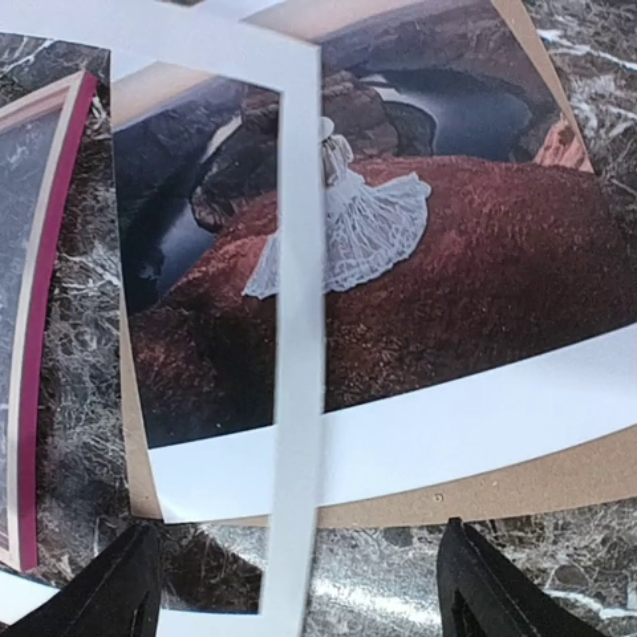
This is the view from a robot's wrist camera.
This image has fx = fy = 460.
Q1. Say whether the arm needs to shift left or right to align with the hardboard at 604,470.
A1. right

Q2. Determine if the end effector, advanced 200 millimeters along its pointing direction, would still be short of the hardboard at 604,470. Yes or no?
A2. No

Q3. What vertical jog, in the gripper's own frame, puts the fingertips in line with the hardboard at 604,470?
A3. Down by 59 millimeters

